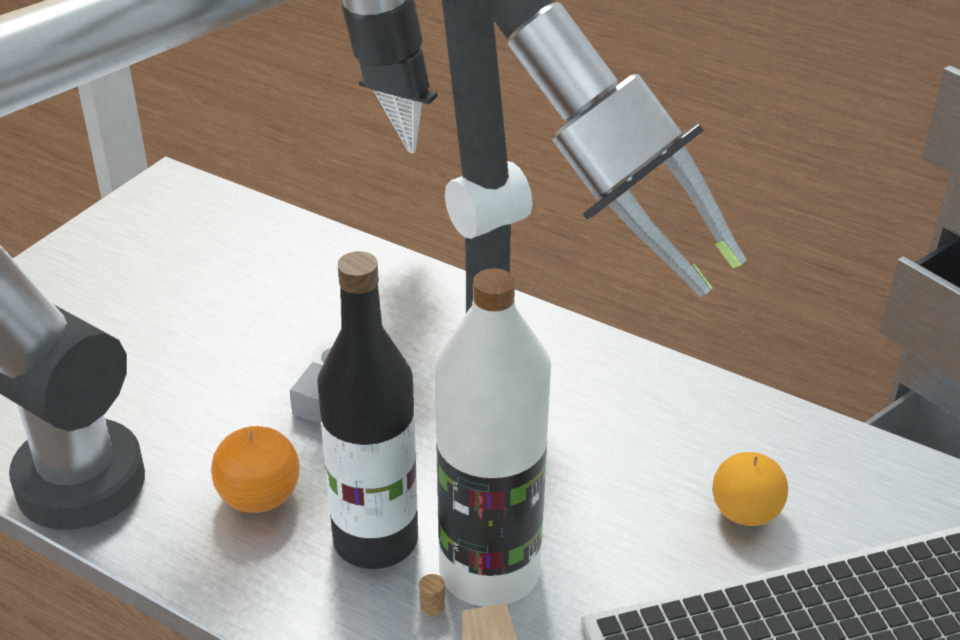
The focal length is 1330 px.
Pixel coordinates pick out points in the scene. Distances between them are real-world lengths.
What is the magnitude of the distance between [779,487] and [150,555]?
55.0 cm

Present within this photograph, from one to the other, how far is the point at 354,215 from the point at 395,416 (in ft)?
6.017

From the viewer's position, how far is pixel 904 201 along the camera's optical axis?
2.892 m

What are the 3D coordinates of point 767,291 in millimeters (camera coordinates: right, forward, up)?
(573, 2643, 57)

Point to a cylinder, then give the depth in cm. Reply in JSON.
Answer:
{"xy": [432, 594], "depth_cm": 108.6}

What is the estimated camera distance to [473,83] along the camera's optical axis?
1.149 m

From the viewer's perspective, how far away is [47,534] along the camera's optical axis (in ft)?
3.840

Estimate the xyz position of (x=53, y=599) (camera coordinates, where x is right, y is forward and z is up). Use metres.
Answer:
(-0.656, 2.039, -0.430)

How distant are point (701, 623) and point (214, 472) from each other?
0.436 metres

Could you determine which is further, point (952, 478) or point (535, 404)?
point (952, 478)

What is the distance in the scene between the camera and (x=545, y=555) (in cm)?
115.5

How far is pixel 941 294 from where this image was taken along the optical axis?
6.246ft

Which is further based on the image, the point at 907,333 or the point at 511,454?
the point at 907,333

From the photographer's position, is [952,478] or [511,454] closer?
[511,454]

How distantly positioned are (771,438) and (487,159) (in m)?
0.384

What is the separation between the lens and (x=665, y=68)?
334.6cm

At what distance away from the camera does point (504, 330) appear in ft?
3.133

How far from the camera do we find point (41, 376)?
3.494ft
